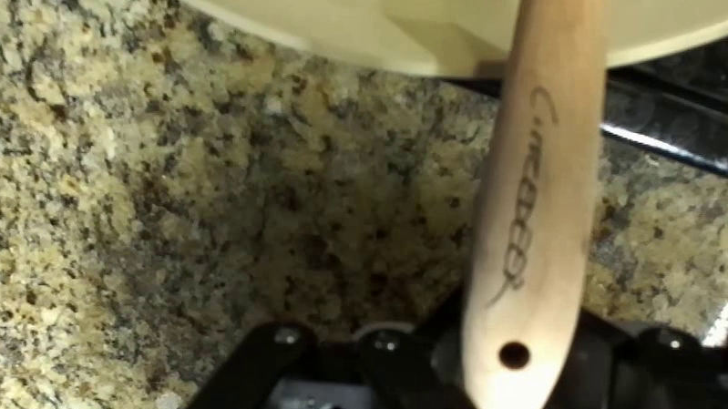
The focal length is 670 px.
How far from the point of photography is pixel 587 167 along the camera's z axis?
0.12 meters

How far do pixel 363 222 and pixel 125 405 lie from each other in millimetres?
170

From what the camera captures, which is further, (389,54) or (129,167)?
(129,167)

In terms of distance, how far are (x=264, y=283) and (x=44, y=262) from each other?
0.11m

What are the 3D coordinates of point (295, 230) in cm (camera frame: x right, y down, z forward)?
(-3.1, 1.2, 30.6)

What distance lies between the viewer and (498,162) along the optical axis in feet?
0.42

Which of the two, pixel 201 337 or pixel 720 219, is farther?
pixel 201 337

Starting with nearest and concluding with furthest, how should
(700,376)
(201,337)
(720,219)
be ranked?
(700,376) → (720,219) → (201,337)

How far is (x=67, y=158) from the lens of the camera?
30.9 cm

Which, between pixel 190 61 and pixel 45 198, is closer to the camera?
pixel 190 61

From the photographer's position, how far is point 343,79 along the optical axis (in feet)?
0.92

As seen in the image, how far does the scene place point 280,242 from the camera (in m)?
0.31

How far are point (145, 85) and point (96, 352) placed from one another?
0.14 metres

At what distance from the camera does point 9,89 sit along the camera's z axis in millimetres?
302

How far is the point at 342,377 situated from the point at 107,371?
10.75 inches

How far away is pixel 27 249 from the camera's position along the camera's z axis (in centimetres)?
32.8

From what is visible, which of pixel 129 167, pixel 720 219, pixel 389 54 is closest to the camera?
pixel 389 54

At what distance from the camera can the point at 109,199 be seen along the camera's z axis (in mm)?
313

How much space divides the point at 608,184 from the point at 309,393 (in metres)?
0.20

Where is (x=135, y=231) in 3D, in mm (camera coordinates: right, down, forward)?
(-108, 13, 317)

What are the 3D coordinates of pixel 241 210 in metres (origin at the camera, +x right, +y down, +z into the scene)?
(-0.056, 0.003, 0.306)

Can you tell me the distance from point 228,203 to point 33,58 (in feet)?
0.34

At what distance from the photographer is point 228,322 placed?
0.33m
